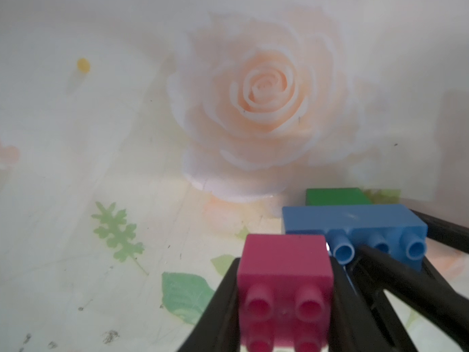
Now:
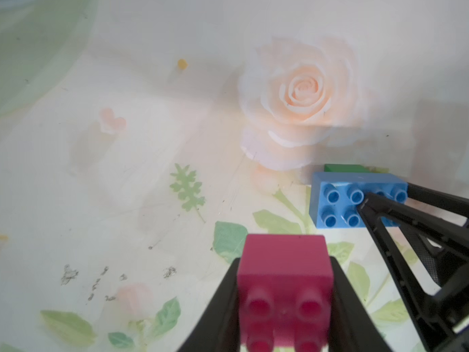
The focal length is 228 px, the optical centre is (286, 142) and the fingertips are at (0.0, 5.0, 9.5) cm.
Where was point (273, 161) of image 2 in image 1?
[232, 191]
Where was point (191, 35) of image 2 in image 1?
[91, 22]
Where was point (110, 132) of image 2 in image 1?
[0, 167]
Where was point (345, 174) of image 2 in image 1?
[332, 211]
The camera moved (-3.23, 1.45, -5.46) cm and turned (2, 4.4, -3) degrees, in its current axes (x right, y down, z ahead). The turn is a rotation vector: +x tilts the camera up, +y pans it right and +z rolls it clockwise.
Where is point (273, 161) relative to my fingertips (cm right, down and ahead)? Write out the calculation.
In image 1: (232, 191)
Lens distortion: small
Corrected for the turn = (232, 191) rotated by (-2, -4.4, 3) degrees = (210, 197)
Parallax in x = 210 - 273 = -63 px
Pixels from centre = 210 - 286 = -76 px
Depth = (focal length * move right - pixels from centre * move ahead) / parallax = (228 * (-3.23) - (-76) * (-5.46)) / (-63) = (-736.44 - 414.96) / (-63) = -1151.4 / (-63) = 18.3 cm
Right of the camera = (x - centre x) * depth / focal length = (273 - 286) * 18.3 / 228 = -1.0 cm
Down from the camera = (y - centre y) * depth / focal length = (161 - 142) * 18.3 / 228 = 1.5 cm
Offset = (right, down, depth) - fingertips = (-1.0, 1.5, 18.3) - (0.0, 5.0, 9.5) = (-1.0, -3.5, 8.8) cm
Would the fingertips close on that exact spot? no
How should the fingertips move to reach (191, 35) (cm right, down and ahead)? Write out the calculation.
In image 1: (91, 22)
Lens distortion: small
Corrected for the turn = (91, 22) rotated by (-2, -4.4, 3) degrees = (70, 13)
Parallax in x = 70 - 191 = -121 px
Pixels from centre = 70 - 286 = -216 px
Depth = (focal length * move right - pixels from centre * move ahead) / parallax = (228 * (-3.23) - (-216) * (-5.46)) / (-121) = (-736.44 - 1179.36) / (-121) = -1915.8 / (-121) = 15.8 cm
Right of the camera: about -6.6 cm
Down from the camera: about -7.0 cm
Offset = (right, down, depth) - fingertips = (-6.6, -7.0, 15.8) - (0.0, 5.0, 9.5) = (-6.6, -12.0, 6.3) cm
Would the fingertips close on that exact spot? no
